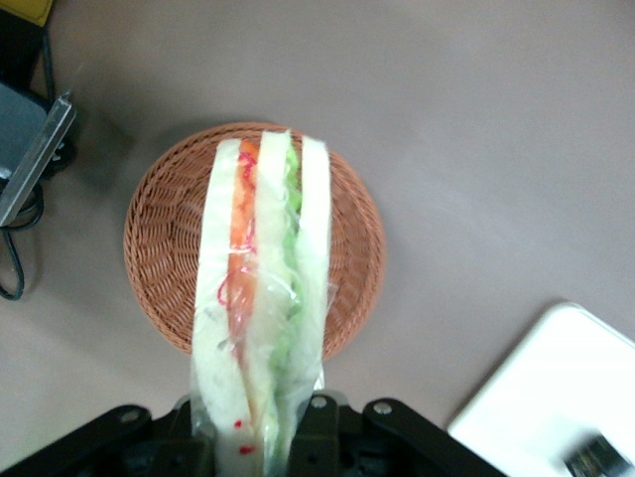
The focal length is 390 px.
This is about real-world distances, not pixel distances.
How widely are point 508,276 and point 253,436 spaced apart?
1.534ft

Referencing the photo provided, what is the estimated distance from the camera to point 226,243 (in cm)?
12.5

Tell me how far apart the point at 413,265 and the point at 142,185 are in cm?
33.3

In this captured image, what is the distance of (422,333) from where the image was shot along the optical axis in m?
0.51

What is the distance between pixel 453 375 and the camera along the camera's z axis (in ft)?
1.73

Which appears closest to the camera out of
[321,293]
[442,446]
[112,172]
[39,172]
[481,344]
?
[442,446]

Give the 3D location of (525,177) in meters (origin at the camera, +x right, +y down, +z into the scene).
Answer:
(0.248, -0.080, 0.462)

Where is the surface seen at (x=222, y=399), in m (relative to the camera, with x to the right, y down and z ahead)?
(-0.027, 0.043, 0.106)

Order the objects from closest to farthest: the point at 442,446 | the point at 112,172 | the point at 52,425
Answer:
the point at 442,446 < the point at 112,172 < the point at 52,425

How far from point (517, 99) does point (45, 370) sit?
0.71m

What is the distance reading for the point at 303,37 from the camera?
1.408 ft

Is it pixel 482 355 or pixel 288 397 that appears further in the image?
pixel 482 355

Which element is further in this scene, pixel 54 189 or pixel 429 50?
pixel 54 189

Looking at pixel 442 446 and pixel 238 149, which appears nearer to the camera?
pixel 442 446

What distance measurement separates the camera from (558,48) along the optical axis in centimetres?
42.8

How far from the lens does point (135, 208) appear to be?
1.392ft

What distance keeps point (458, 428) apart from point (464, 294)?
0.20 meters

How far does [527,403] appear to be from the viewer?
1.755ft

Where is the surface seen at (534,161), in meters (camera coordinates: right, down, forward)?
(0.256, -0.098, 0.458)

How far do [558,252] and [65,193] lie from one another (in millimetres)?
622

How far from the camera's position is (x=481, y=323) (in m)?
0.51

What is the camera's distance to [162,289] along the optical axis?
1.537 feet

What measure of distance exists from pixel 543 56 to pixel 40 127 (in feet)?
1.82
